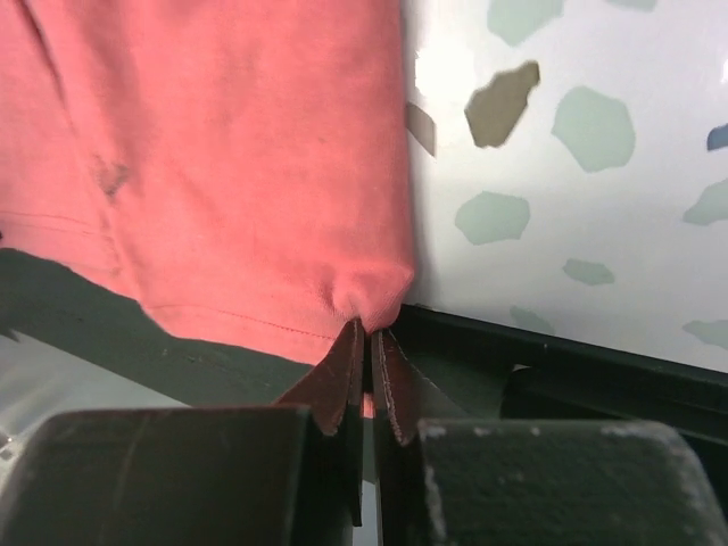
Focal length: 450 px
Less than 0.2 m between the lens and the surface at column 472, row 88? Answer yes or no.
yes
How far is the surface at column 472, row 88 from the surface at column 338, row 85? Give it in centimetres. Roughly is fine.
3 cm
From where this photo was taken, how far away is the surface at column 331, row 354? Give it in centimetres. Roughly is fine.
11 cm
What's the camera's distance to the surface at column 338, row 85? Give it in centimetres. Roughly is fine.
11 cm
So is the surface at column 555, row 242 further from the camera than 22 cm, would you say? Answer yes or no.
no
